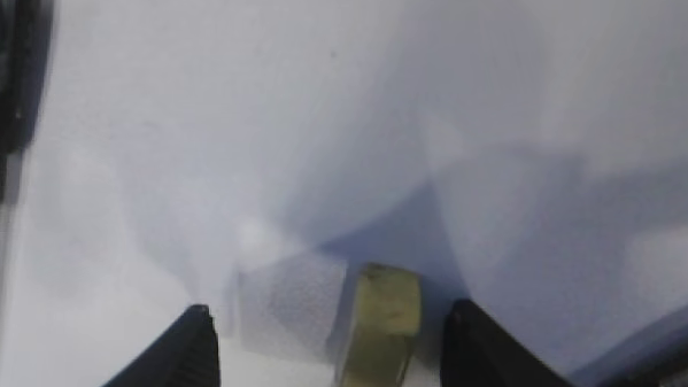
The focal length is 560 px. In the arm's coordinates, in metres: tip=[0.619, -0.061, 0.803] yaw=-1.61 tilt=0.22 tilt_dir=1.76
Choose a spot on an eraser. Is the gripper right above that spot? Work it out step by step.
Eraser: at (373, 362)
Going straight down, the gripper lands at: (331, 308)
Gap right in the image ≈ 0.013 m
Gap up in the image ≈ 0.006 m (measured parallel to the ground, though from here the point appears below the landing spot)
Image right, in the arm's axes = (cos(yaw), sin(yaw)) = (cos(-1.61), sin(-1.61)) = (-0.039, -0.999)
Image up, in the arm's axes = (-sin(yaw), cos(yaw)) = (0.999, -0.039)
Move = gap right × image right + gap up × image up = 0.013 × (-0.039, -0.999) + 0.006 × (0.999, -0.039) = (0.005, -0.013) m
Goal = tip + move = (0.619, -0.061) + (0.005, -0.013) = (0.624, -0.074) m
Length of the move = √(0.005² + (-0.013)²) = 0.014 m
Lined up (within 0.02 m)? 0.014 < 0.02, so yes
